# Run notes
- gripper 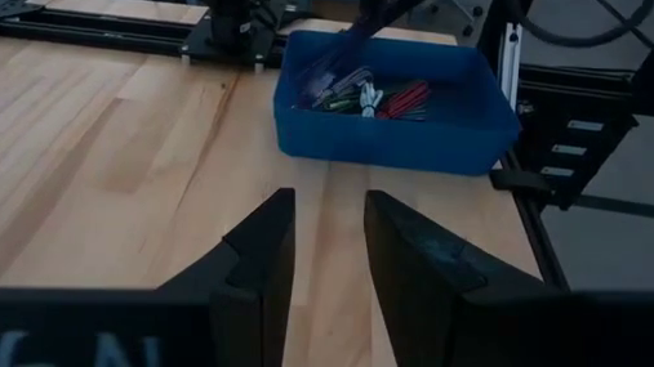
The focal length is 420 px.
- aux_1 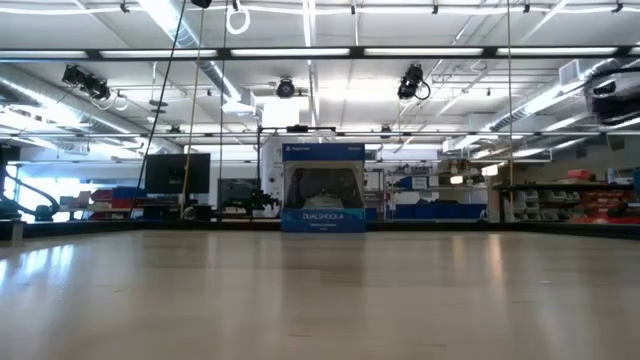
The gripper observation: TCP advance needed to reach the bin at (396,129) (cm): 30.6
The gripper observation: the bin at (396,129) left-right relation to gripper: right
